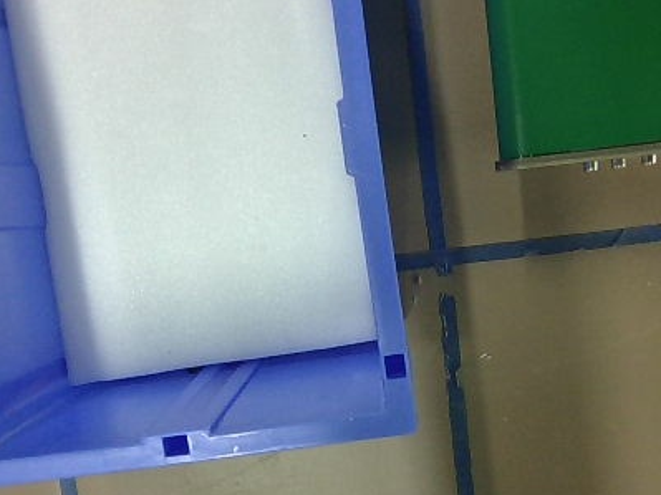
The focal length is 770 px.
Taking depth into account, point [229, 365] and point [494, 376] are 0.155 metres apart.
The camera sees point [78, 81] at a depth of 0.417 metres.
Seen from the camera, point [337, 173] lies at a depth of 0.410 metres.
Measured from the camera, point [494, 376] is 0.446 metres away.
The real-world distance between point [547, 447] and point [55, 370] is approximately 0.283 metres.
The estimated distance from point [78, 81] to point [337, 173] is 0.144 metres.
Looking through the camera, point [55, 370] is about 0.415 metres away.
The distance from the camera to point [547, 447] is 0.447 metres.
